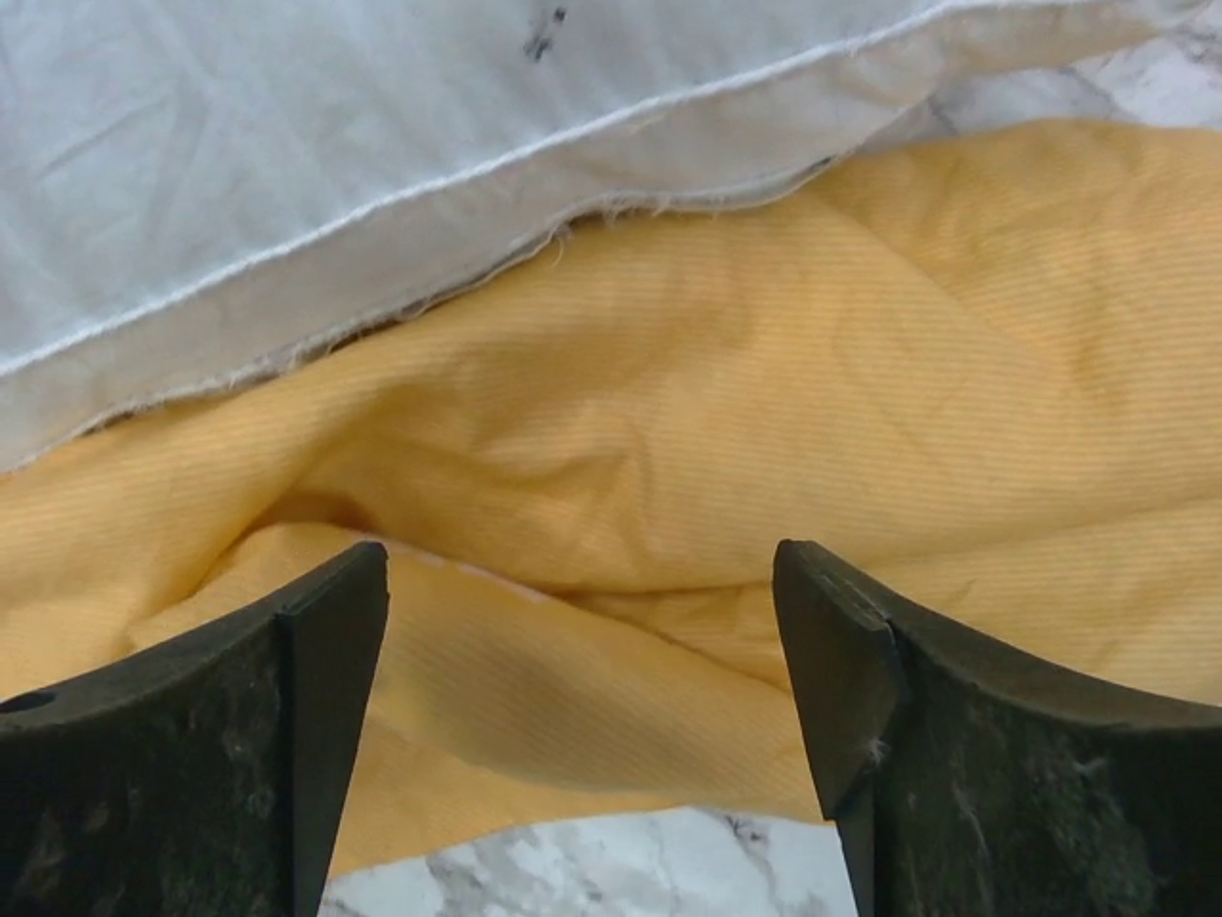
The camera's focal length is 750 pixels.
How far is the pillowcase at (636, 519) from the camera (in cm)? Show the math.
True size: about 14.8 cm
Edge pixels: (567, 238), (708, 807)
Apparent size = sqrt((708 - 567)^2 + (807 - 238)^2) = 586 px
Distance = focal length * true size / apparent size = 750 * 14.8 / 586 = 18.9 cm
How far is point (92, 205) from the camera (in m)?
0.129
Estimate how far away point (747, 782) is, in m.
0.191
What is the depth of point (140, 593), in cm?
18.5
